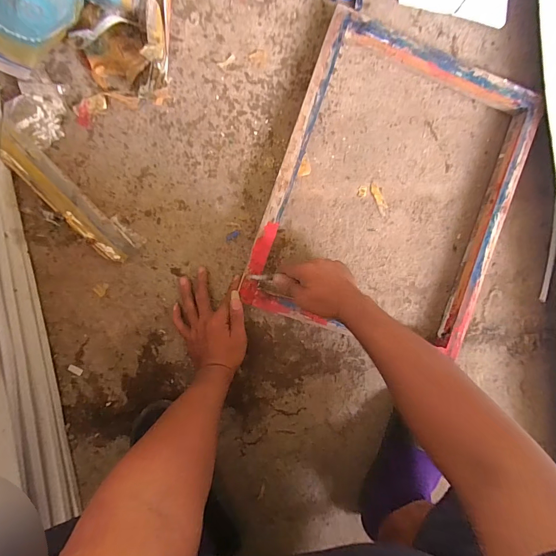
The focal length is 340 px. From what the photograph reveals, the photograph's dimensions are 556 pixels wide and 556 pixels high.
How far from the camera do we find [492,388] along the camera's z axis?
24.79 inches

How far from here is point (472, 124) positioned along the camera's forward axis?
0.593 m

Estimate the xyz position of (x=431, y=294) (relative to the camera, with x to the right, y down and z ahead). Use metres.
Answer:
(0.281, 0.029, 0.612)

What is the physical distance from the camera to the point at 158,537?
25.8cm

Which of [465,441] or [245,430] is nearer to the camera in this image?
[465,441]

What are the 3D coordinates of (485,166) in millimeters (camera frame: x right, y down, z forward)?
(379, -205, 604)

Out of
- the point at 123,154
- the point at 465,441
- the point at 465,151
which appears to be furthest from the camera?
the point at 465,151

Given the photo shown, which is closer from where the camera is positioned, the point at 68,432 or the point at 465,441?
the point at 465,441

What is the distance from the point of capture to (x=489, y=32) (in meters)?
0.584

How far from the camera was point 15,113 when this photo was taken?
1.585 ft

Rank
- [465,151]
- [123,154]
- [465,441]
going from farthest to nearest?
[465,151]
[123,154]
[465,441]

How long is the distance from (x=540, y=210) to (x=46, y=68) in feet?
2.754

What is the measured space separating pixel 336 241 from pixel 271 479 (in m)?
0.426

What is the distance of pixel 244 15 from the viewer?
1.760 feet

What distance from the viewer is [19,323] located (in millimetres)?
496

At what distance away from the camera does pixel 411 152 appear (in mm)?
590

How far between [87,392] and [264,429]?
0.971 ft

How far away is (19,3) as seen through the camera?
1.249 feet

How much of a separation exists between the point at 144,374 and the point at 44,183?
1.077 feet

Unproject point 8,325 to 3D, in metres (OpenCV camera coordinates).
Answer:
(-0.375, 0.065, 0.478)

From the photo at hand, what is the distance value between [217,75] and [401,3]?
0.338 metres

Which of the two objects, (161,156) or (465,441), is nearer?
(465,441)

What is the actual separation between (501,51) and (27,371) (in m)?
0.936
